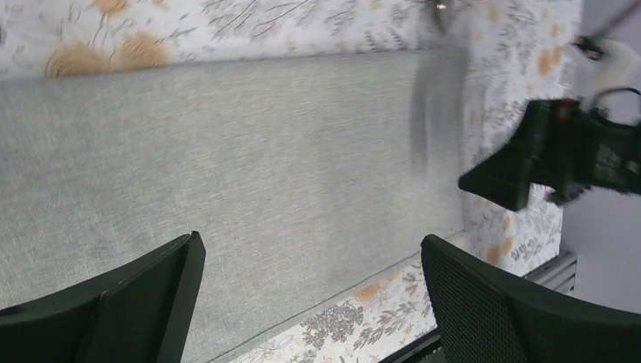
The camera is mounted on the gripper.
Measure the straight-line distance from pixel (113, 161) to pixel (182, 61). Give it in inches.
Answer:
3.4
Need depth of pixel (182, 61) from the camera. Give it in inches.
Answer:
10.9
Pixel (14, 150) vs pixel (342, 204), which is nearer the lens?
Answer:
pixel (14, 150)
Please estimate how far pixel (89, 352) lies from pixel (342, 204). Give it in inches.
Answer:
12.5
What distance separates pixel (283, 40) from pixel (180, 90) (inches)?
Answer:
3.9
